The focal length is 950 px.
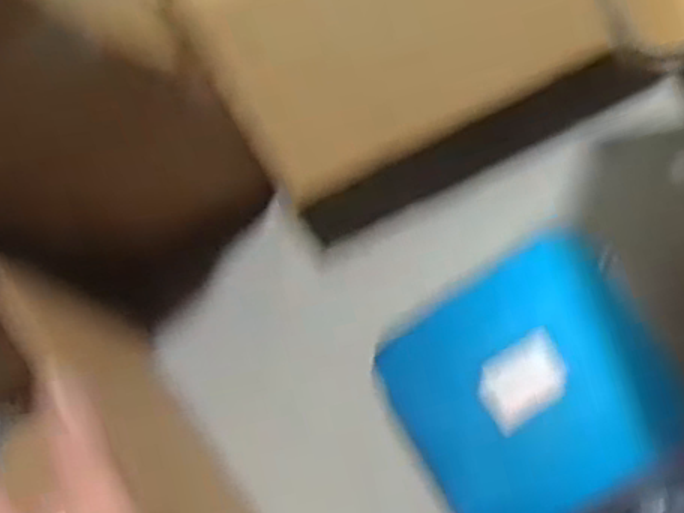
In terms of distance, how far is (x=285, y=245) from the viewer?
608 mm

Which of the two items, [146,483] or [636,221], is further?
[636,221]

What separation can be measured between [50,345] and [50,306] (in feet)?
0.13

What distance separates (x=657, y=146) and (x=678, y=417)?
16.3 cm

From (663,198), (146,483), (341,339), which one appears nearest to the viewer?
(146,483)

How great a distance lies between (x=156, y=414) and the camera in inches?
20.85

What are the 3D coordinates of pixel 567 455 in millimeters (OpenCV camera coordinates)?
(118, 105, 485)

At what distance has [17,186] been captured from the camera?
555mm

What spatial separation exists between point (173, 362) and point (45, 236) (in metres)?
0.10

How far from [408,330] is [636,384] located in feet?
0.42

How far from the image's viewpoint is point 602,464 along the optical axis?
48.0 centimetres

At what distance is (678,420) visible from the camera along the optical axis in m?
0.47

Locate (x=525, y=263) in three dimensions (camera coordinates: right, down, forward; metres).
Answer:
(0.101, 0.003, 0.515)

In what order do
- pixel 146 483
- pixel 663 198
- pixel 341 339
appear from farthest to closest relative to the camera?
pixel 341 339, pixel 663 198, pixel 146 483

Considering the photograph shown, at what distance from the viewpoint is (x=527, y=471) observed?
0.49 meters

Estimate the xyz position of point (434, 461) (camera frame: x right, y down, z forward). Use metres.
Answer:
(0.050, 0.111, 0.511)

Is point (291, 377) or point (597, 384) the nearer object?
point (597, 384)

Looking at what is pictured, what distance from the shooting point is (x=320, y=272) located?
0.60 metres

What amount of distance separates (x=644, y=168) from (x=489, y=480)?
0.659 ft

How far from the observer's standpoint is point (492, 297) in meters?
0.52

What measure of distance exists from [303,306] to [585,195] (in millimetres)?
181

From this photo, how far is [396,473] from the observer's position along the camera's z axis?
543 mm
